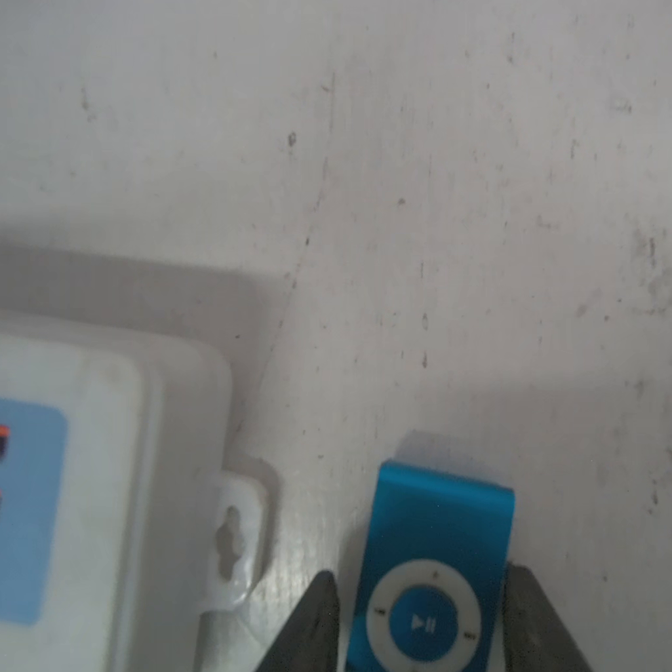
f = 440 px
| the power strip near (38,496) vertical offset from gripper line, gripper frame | 3.1 centimeters up |
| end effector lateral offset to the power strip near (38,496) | 6.1 centimeters to the left |
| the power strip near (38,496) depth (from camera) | 7.6 centimeters |
